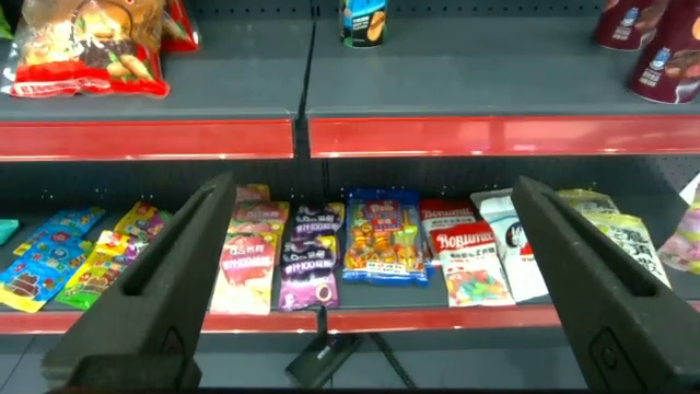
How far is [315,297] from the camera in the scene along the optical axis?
2.188 feet

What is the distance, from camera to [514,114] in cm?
36.8

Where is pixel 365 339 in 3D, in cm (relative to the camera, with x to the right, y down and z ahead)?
(4.2, 37.9, 102.2)

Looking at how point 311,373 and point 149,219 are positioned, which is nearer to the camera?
point 149,219

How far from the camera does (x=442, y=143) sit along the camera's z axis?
374mm

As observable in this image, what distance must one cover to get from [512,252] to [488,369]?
0.449 m

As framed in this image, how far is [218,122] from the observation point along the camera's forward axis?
1.204 ft

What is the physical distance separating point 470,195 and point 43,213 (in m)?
0.999

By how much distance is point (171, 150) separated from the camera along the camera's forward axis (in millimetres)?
376

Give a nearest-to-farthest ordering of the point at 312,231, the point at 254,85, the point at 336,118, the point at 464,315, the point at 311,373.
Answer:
the point at 336,118 → the point at 254,85 → the point at 464,315 → the point at 312,231 → the point at 311,373

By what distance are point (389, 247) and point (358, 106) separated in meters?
0.399

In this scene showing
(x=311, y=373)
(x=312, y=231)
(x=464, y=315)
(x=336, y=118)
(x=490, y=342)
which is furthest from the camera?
(x=490, y=342)

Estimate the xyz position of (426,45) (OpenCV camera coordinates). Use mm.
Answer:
(104, -225, 497)

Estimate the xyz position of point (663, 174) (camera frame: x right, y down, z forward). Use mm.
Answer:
(736, -78, 846)

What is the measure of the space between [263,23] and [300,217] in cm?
39.3

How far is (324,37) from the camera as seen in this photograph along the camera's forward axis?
0.522m

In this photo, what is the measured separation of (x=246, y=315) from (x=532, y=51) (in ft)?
2.051

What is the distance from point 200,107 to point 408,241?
1.583 feet

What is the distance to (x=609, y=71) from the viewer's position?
43.9cm

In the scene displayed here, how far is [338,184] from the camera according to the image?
2.700 feet

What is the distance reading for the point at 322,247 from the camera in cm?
73.9

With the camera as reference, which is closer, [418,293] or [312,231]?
[418,293]

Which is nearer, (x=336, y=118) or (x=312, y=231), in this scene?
(x=336, y=118)
